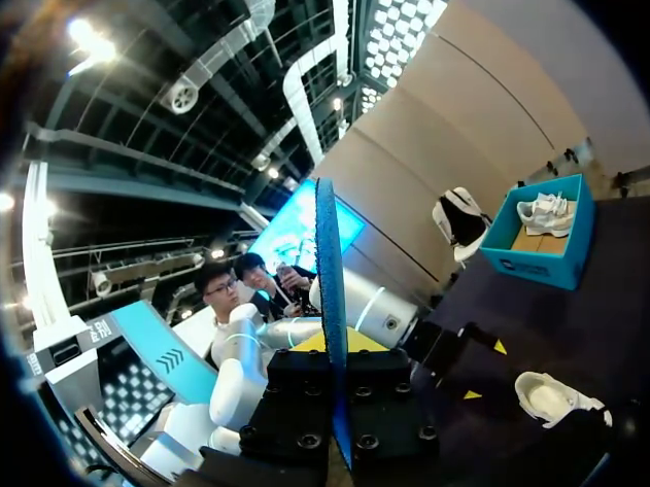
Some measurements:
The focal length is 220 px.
Which one is closer up, pixel (479, 257) or pixel (449, 157)?
The nearer one is pixel (479, 257).
Tell me which of pixel (167, 287) and pixel (432, 106) is more distant from the lens.
pixel (167, 287)
How distant is pixel (183, 247) from pixel (167, 287)?
Roughly 168 centimeters.
How much distance lies between pixel (345, 115) and pixel (395, 97), point to point?
Close to 609 centimeters.
In this picture, how far from the camera is pixel (345, 115)?
It's about 702 centimeters away.
